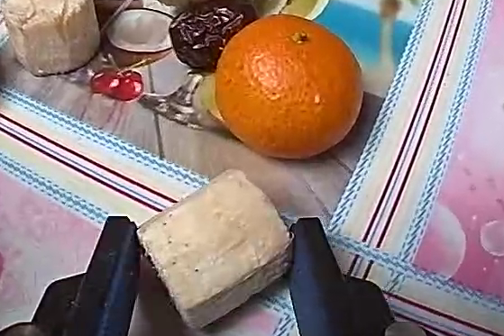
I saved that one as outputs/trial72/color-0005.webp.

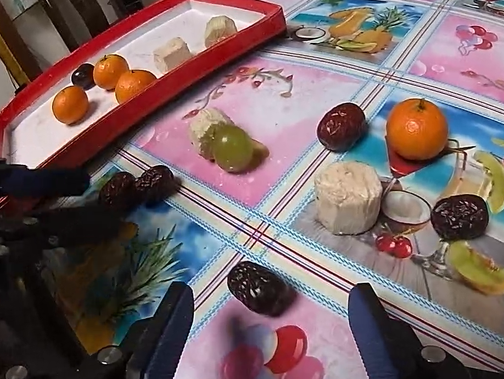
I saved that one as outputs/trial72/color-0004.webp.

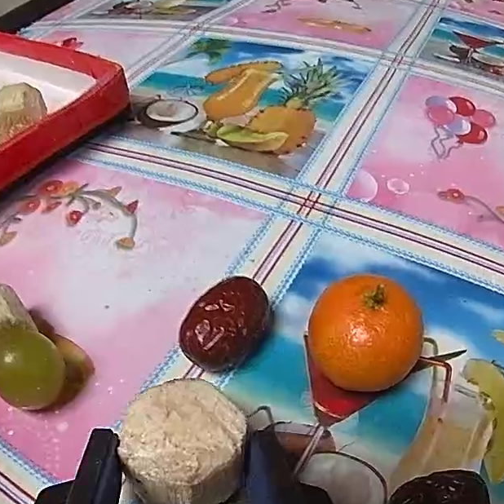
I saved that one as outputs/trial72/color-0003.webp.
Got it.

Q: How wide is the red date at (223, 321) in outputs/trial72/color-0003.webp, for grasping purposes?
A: 3.1 centimetres
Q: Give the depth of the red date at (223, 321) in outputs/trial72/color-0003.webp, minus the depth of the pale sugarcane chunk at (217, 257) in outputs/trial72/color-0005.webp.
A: 3.8 centimetres
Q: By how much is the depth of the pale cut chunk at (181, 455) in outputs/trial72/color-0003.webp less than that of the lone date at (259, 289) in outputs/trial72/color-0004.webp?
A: 2.1 centimetres
